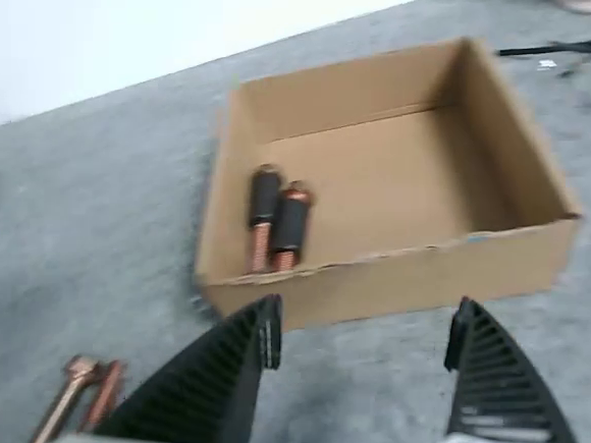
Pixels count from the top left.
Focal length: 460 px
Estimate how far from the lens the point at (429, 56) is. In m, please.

0.277 metres

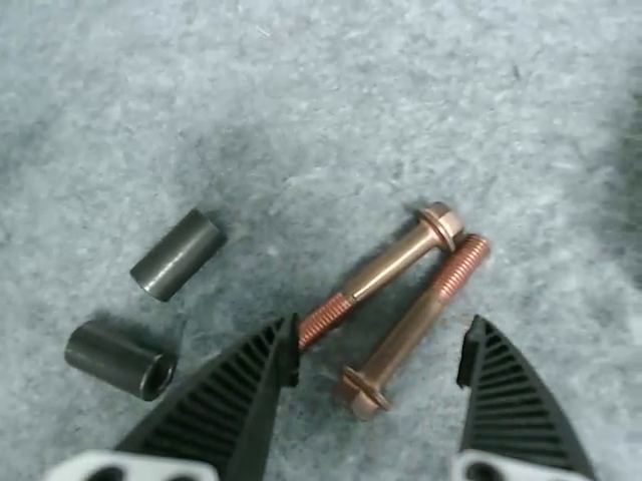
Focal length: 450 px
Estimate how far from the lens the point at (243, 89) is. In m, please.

0.206 metres

